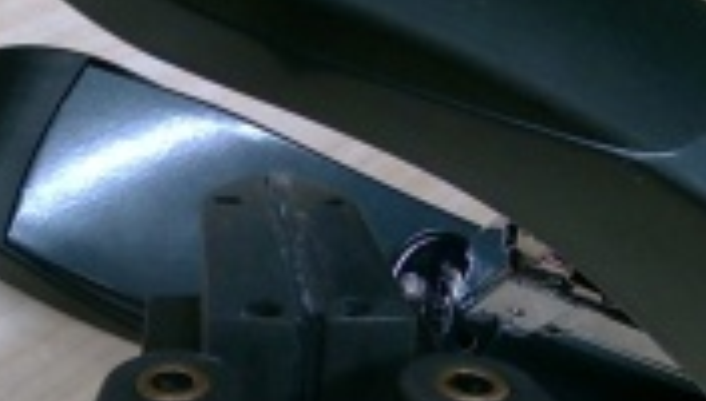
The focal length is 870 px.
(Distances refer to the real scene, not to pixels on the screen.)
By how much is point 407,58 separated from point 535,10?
0.052 feet

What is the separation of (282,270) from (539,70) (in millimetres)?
36

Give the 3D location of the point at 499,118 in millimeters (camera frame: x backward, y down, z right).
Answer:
(-102, -9, 16)

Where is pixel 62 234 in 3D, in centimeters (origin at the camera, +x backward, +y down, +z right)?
(-15.7, 0.6, -5.5)

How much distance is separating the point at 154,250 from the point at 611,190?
0.087 meters

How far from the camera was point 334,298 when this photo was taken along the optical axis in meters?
0.088

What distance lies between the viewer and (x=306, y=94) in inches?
4.06

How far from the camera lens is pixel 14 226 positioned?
0.154 meters

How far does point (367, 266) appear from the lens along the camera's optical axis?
0.095 meters

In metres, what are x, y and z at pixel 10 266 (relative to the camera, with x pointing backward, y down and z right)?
(-0.156, 0.012, -0.065)

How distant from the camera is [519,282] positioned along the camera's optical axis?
150 mm

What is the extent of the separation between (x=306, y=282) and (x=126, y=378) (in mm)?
23

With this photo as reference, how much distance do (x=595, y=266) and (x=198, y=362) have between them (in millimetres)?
61

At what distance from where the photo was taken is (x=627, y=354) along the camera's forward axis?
16.6 centimetres

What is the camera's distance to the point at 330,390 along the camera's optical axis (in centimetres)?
8.5

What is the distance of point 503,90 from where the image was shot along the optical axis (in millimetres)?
100

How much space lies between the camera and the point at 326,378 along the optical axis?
0.085 m
